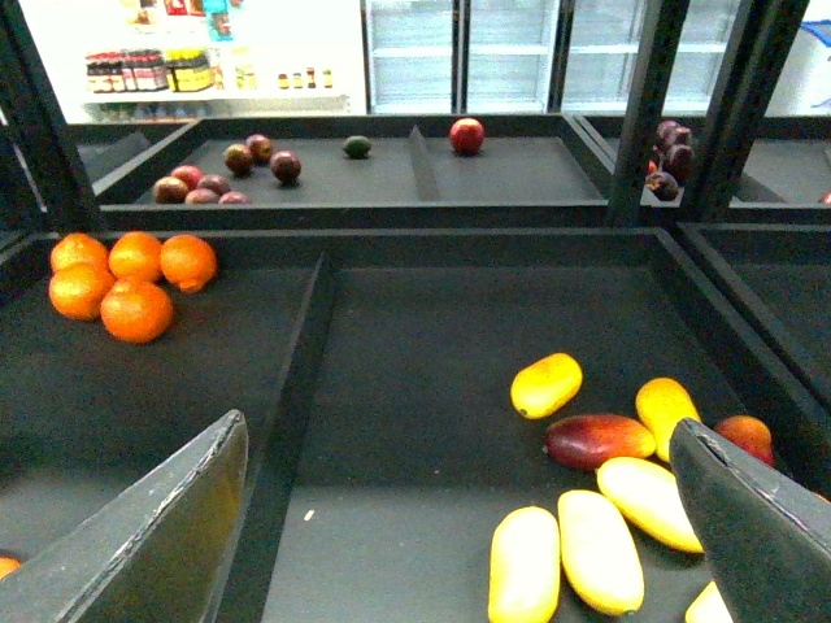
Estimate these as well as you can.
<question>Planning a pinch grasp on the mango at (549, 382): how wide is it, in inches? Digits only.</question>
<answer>2.6</answer>
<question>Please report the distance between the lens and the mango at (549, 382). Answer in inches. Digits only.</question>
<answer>25.1</answer>
